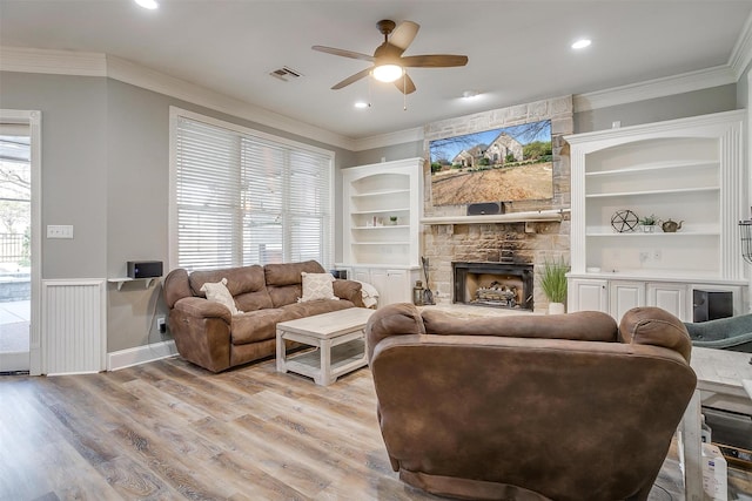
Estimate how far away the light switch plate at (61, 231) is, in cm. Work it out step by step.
Edge pixels: (46, 231), (73, 231)
Physical size ≈ 25.6 cm
Apparent size = 73 − 46 = 27 px
Focal length ≈ 380 px
Depth = focal length × physical size ÷ apparent size = 380 × 25.6 ÷ 27 = 360.3 cm
